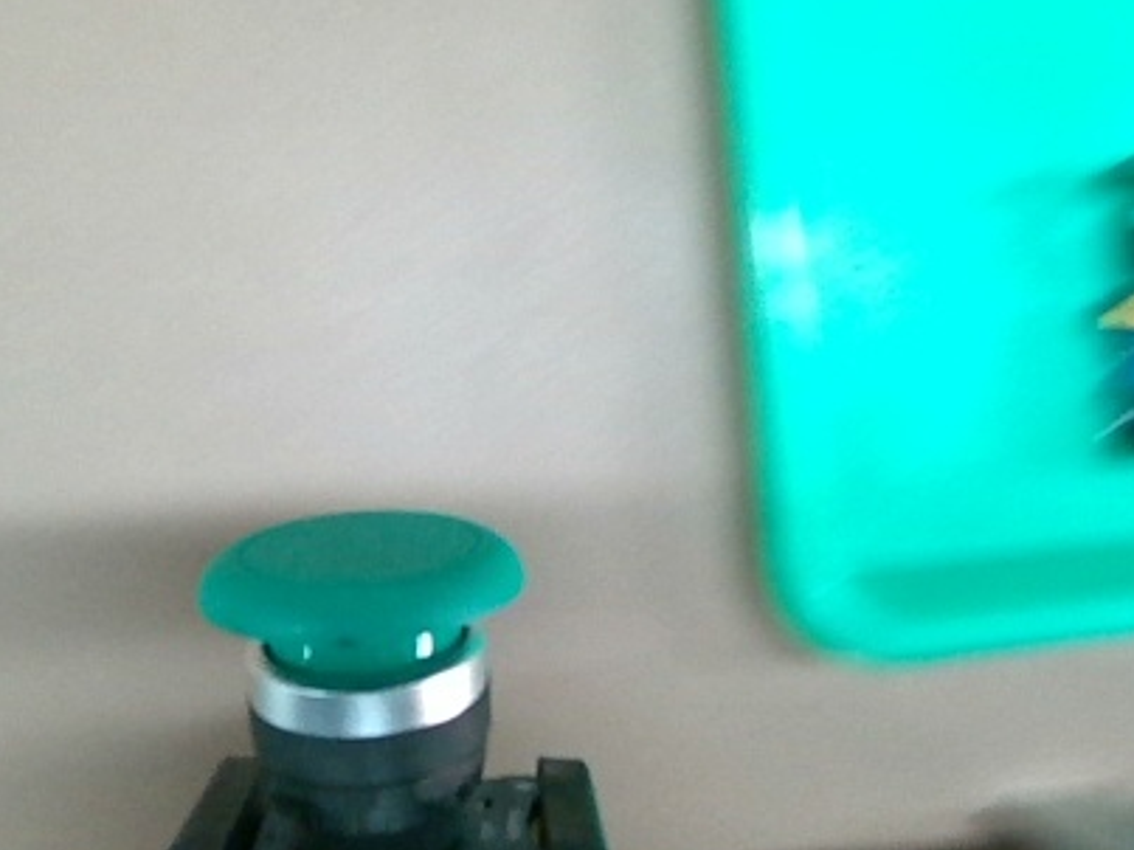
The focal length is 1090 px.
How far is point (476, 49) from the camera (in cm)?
27.5
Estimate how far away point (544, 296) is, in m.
0.278
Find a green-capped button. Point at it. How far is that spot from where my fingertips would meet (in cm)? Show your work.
Where the fingertips would meet: pixel (408, 826), depth ≈ 16.4 cm
Green-capped button: pixel (355, 600), depth ≈ 12.4 cm
Forward = object depth - fingertip depth = 12.4 - 16.4 = -4.0 cm
Right of the fingertips ≈ -0.3 cm
Down from the fingertips ≈ -4.0 cm
Straight-line distance = √(forward² + right² + down²) = √((-4.0)² + (-0.3)² + (-4.0)²) = 5.7 cm
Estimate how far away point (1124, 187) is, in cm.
29.0
